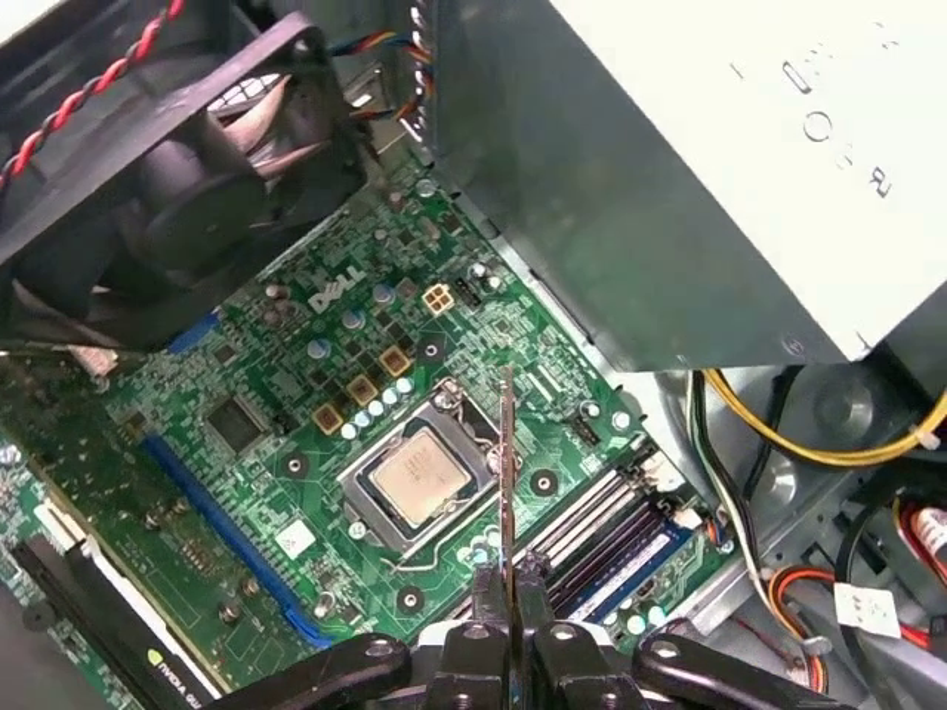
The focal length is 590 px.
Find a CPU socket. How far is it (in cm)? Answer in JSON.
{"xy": [422, 477], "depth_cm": 24.4}
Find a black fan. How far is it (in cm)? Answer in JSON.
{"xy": [163, 203], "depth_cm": 13.5}
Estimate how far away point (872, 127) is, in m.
0.118
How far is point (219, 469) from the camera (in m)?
0.245
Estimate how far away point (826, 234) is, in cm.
11.7
